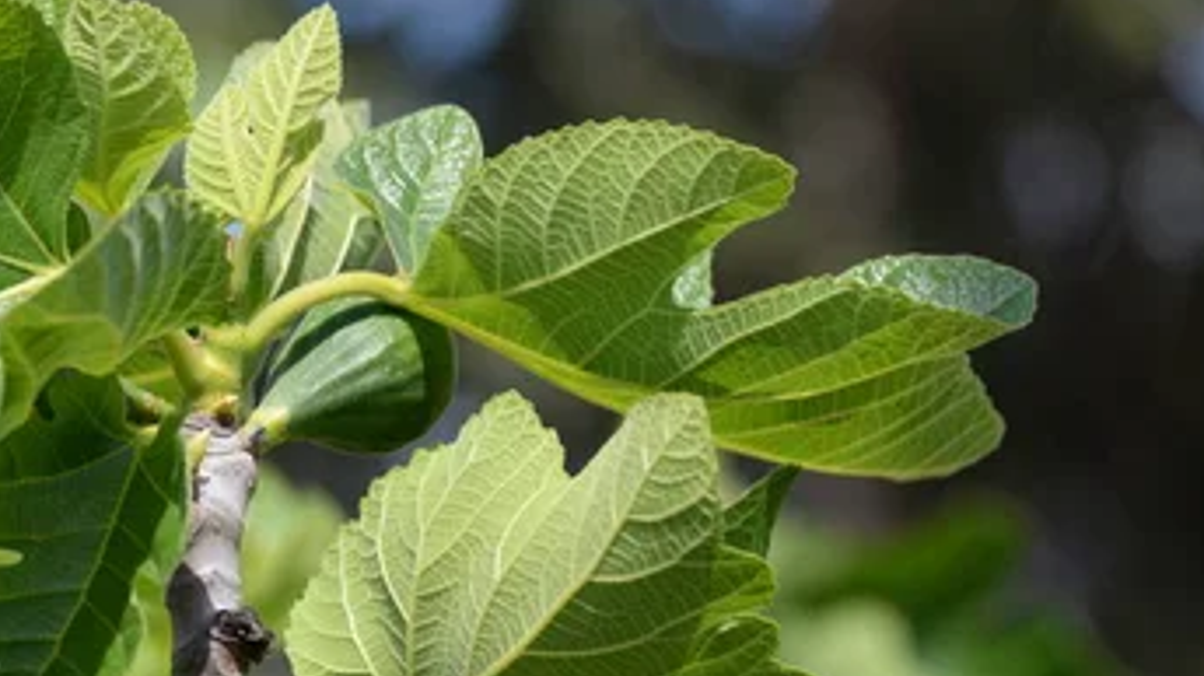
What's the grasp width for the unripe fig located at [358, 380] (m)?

0.025

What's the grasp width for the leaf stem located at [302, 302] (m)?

0.004

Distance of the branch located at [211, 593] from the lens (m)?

0.540

